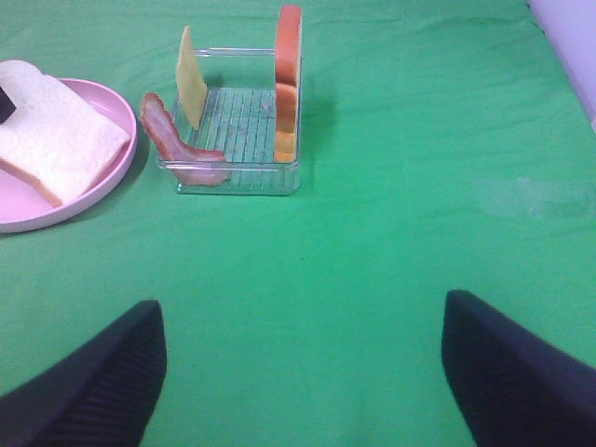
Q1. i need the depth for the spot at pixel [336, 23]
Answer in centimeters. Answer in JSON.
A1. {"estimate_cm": 67.7}

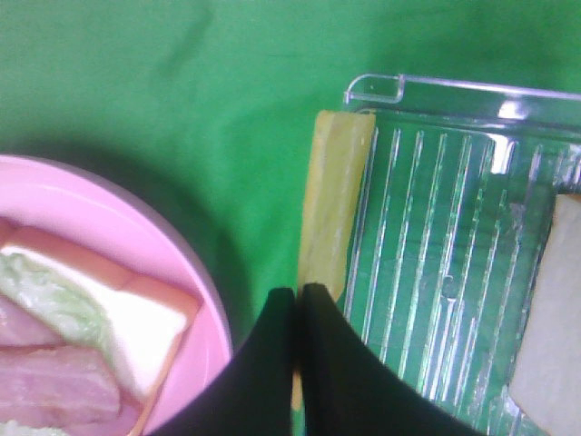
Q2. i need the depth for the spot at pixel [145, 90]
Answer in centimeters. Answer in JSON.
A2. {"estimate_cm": 22.8}

